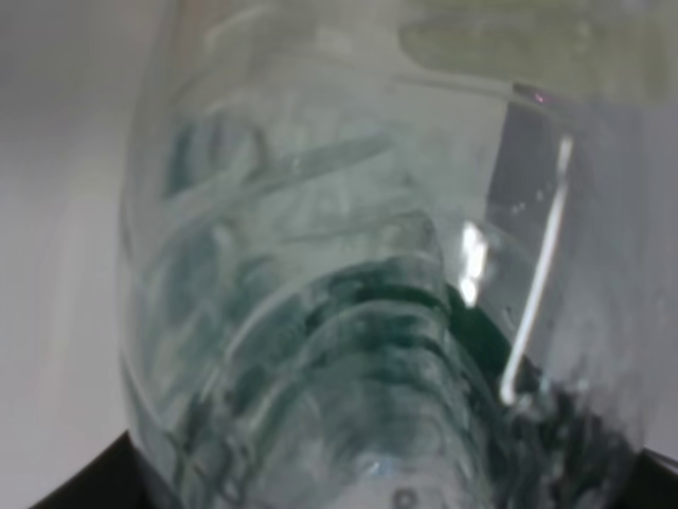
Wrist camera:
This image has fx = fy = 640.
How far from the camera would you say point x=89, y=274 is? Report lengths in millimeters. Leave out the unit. 192
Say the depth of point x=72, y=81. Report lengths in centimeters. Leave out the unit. 17.8
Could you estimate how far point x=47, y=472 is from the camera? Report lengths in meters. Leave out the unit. 0.195
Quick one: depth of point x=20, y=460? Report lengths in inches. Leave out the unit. 7.4
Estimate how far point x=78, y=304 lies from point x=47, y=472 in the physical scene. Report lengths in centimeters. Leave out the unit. 5.2
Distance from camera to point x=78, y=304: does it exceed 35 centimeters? nope
